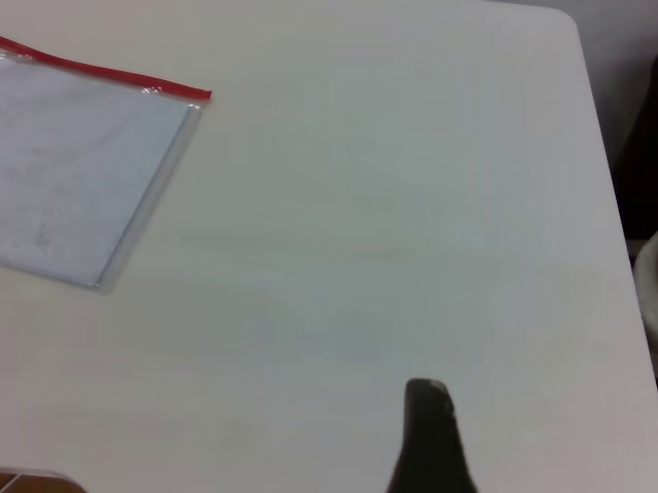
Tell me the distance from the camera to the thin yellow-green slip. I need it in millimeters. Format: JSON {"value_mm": null}
